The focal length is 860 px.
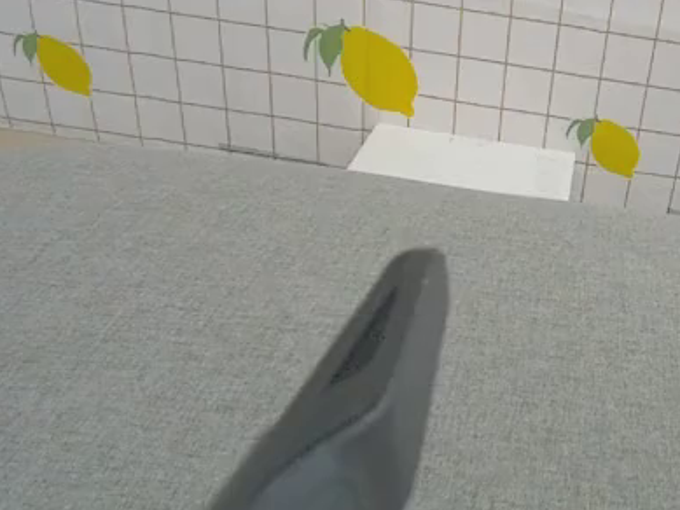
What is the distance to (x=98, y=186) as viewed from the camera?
419 millimetres

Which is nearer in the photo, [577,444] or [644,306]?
[577,444]

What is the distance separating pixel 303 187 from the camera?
0.411 metres

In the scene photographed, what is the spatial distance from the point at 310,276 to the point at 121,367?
0.074 metres

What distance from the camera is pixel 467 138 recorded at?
92.5 centimetres

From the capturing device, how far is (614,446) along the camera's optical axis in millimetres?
257

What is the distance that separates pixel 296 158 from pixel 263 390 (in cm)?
71.8

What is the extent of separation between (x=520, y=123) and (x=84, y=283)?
63.3 cm

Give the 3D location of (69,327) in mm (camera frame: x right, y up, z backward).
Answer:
(-89, -24, -326)

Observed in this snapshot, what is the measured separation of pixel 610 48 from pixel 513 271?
0.562 metres

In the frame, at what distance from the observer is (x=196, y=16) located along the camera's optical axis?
0.942m

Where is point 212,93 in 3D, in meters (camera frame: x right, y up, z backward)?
(-0.134, 0.178, -0.989)

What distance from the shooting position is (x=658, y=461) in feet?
0.817

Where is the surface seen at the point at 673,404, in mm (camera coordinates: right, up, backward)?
(108, -50, -269)

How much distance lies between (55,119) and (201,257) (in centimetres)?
76.4

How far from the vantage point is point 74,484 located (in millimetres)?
264

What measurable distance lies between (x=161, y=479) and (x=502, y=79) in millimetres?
694

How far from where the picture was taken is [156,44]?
97.4 centimetres

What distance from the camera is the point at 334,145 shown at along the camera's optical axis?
3.208ft
